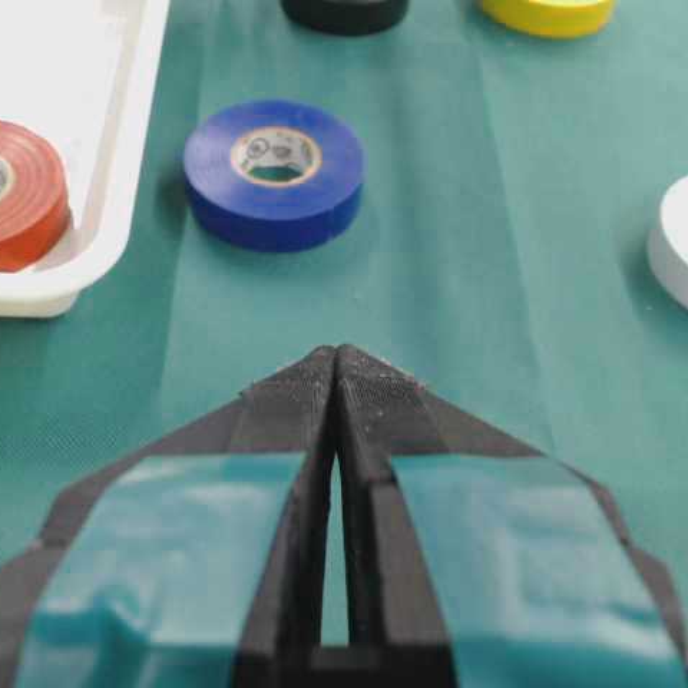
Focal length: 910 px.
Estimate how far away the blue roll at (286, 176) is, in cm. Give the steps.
Physical size ≈ 7.2 cm
Opposite edges: (185, 176), (363, 176)
Size in the image = 363 - 185 = 178 px
Depth = focal length · physical size / size in the image = 910 · 7.2 / 178 = 36.8 cm
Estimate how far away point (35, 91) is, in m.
0.418
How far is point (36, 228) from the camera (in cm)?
33.8
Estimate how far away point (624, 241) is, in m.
0.382
